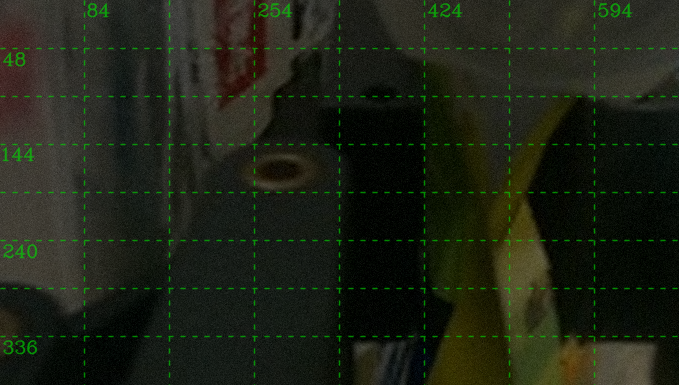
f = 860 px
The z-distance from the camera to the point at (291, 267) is 6.8 centimetres.
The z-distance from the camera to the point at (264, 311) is 6.5 centimetres.
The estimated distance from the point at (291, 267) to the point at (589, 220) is 3.3 centimetres.
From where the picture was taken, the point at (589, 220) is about 8.5 centimetres away.
